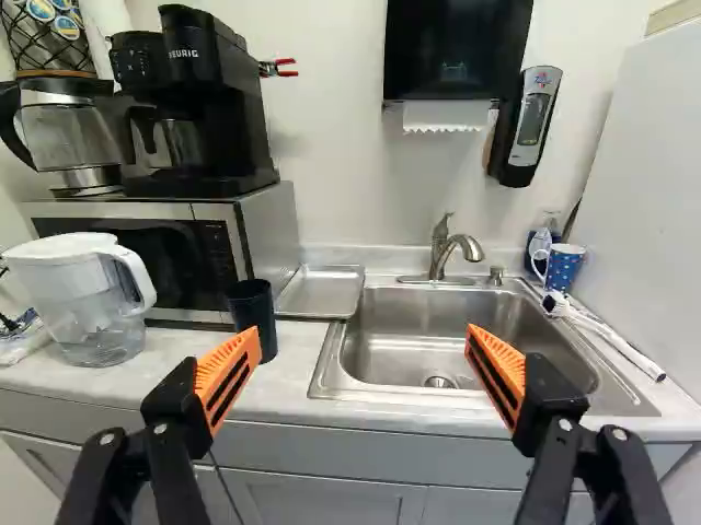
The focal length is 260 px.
If I'm looking through this camera, how far away is the shallow metal tray seen at (321, 292)? A rough figure will do.

824 millimetres

How far back from the lens is the faucet seen at (447, 245)? A rough figure will do.

775 millimetres

What's the camera's distance to the blue dotted cup seen at (564, 266)? A rough figure will do.

771 millimetres

Can you tell me whether the dark cup seen at (255, 318) or the spot at pixel (484, 286) is closer to the camera?

the dark cup seen at (255, 318)

how far is the shallow metal tray seen at (321, 292) from the white brush seen at (613, 338) in real life
A rough figure will do.

755 millimetres

